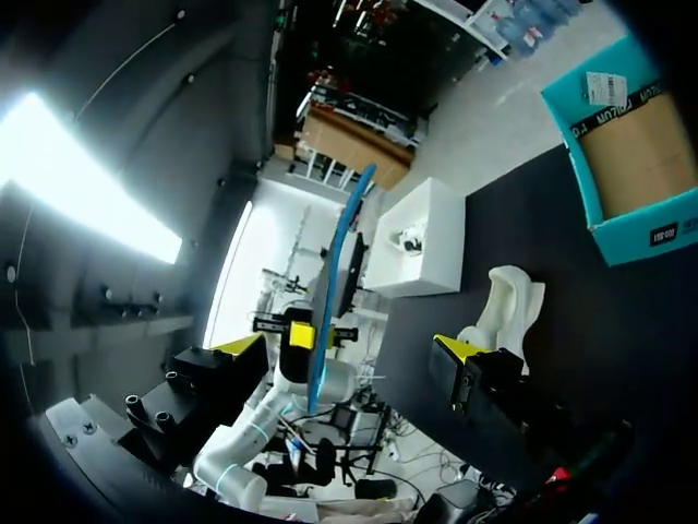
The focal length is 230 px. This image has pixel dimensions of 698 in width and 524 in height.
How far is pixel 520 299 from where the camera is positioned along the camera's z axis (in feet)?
1.01

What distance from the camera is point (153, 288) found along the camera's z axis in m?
2.72

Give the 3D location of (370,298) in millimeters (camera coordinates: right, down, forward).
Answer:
(254, 533, 2959)

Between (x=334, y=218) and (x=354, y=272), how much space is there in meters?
3.62

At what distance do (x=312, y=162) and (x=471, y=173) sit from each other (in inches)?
139.16

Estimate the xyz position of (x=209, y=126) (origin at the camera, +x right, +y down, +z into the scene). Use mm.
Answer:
(-2363, -2204, 2891)

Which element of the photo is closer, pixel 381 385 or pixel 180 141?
pixel 381 385

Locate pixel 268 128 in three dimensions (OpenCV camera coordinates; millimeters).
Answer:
(-1668, -2631, 3982)

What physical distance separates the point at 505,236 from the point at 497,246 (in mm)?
32

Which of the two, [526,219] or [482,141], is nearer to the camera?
[526,219]

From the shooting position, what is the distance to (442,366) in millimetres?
91

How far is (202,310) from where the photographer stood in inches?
163.15

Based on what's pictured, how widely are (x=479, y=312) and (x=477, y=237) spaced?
205 millimetres

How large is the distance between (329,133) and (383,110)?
2.957ft

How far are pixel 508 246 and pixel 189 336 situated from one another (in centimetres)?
548.3

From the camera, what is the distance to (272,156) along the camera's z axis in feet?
16.54

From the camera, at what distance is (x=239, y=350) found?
0.08 metres

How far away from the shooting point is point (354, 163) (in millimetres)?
3608

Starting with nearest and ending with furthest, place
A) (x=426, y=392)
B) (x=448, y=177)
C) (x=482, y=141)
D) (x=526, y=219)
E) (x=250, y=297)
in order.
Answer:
1. (x=526, y=219)
2. (x=426, y=392)
3. (x=482, y=141)
4. (x=448, y=177)
5. (x=250, y=297)

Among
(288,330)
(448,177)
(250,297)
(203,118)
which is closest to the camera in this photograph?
(288,330)

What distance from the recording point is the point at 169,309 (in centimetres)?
339.7

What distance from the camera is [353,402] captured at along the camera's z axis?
1995 mm

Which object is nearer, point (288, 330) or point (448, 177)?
point (288, 330)
